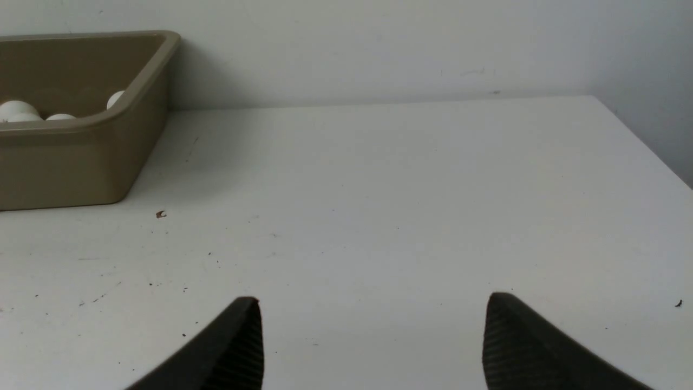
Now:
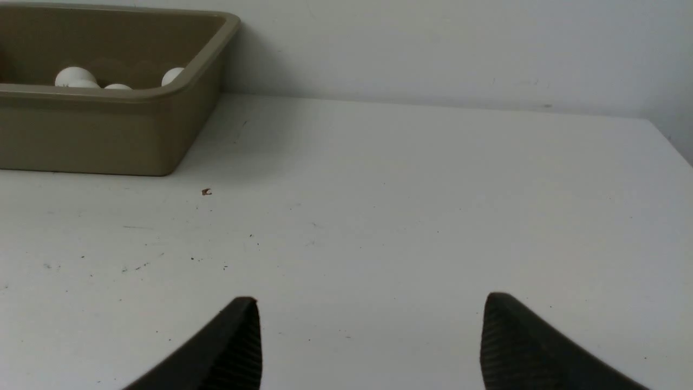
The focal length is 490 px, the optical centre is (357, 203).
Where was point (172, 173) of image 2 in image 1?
[123, 199]
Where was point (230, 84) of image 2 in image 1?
[178, 102]
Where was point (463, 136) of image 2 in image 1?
[417, 130]
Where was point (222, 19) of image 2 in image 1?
[161, 37]
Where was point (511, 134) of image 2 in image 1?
[464, 124]
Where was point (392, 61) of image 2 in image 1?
[339, 63]
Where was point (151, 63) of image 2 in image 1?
[94, 88]
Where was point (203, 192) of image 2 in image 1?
[158, 214]
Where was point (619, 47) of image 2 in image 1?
[557, 29]
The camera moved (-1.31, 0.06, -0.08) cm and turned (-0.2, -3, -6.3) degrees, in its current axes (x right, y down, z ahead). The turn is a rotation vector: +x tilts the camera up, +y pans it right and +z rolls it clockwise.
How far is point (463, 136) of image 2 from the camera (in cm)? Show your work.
In image 1: (417, 130)
Lens distortion: small
Corrected for the turn = (417, 130) rotated by (0.2, 3, 6.3) degrees = (451, 136)
Parallax in x = 451 - 463 = -12 px
Pixels from centre = 451 - 357 = 94 px
Depth = (focal length × move right - pixels from centre × move ahead) / parallax = (490 × (-1.31) - 94 × (-0.08)) / (-12) = (-641.9 - (-7.52)) / (-12) = -634.38 / (-12) = 52.9 cm
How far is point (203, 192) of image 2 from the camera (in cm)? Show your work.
In image 1: (158, 214)
Lens distortion: small
Corrected for the turn = (158, 214) rotated by (0.2, 3, 6.3) degrees = (187, 192)
Parallax in x = 187 - 203 = -16 px
Pixels from centre = 187 - 357 = -170 px
Depth = (focal length × move right - pixels from centre × move ahead) / parallax = (490 × (-1.31) - (-170) × (-0.08)) / (-16) = (-641.9 - 13.6) / (-16) = -655.5 / (-16) = 41.0 cm
